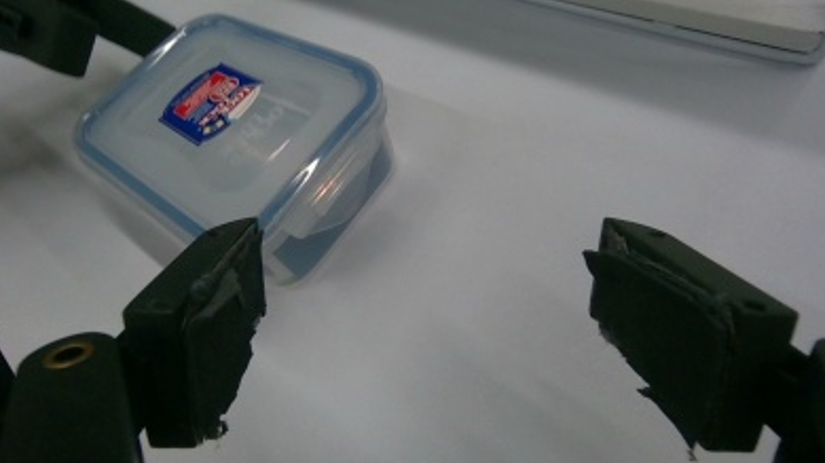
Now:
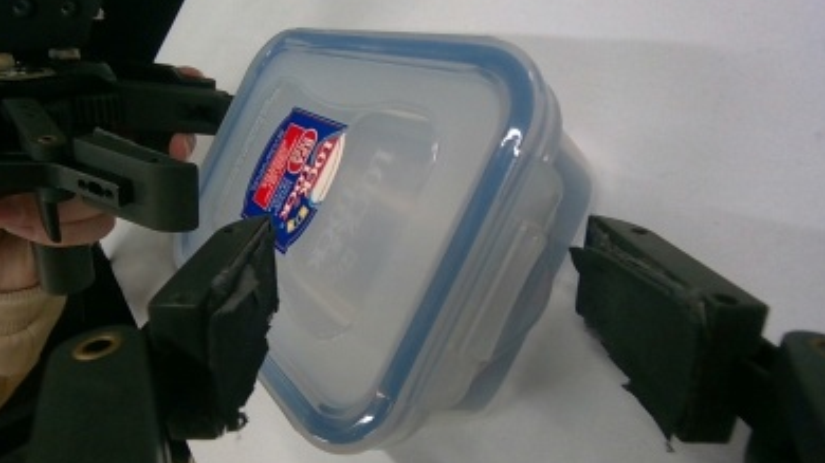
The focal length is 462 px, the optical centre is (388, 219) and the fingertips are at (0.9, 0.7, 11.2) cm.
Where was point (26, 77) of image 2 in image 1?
out of view
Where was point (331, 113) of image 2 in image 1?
[250, 72]
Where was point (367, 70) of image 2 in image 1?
[281, 56]
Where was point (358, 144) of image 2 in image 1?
[268, 94]
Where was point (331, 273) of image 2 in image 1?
[235, 159]
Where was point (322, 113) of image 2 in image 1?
[243, 70]
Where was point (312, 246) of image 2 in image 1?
[223, 143]
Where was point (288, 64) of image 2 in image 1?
[219, 35]
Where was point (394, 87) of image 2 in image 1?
[299, 70]
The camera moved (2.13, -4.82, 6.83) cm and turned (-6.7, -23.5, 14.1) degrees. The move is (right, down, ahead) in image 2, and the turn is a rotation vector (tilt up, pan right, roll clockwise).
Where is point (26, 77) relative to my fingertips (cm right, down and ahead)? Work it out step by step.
Same point in image 1: out of view, so can't triangulate
Depth by eye ≈ 17.7 cm
Right of the camera = (x − centre x) × depth / focal length = (26 − 388) × 17.7 / 462 = -13.9 cm
Down from the camera = (y − centre y) × depth / focal length = (77 − 219) × 17.7 / 462 = -5.4 cm
Offset = (right, down, depth) − fingertips = (-13.9, -5.4, 17.7) − (0.9, 0.7, 11.2) = (-14.8, -6.1, 6.5) cm
Would closing now pinch that exact spot? no
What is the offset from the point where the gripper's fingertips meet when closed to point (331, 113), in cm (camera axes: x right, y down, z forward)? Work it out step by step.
Same point in image 1: (250, 72)
Lens distortion: small
Corrected for the turn = (250, 72) rotated by (6.7, 23.5, -14.1) degrees = (403, 34)
Parallax in y = 34 − 113 = -79 px
Pixels from centre = 34 − 219 = -185 px
Depth = (focal length × move down − pixels from centre × move ahead) / parallax = (462 × (-4.82) − (-185) × 6.83) / (-79) = (-2226.84 − (-1263.55)) / (-79) = -963.29 / (-79) = 12.2 cm
Right of the camera = (x − centre x) × depth / focal length = (331 − 388) × 12.2 / 462 = -1.5 cm
Down from the camera = (y − centre y) × depth / focal length = (113 − 219) × 12.2 / 462 = -2.8 cm
Offset = (right, down, depth) − fingertips = (-1.5, -2.8, 12.2) − (0.9, 0.7, 11.2) = (-2.4, -3.5, 1.0) cm
Would closing now pinch that exact spot? no
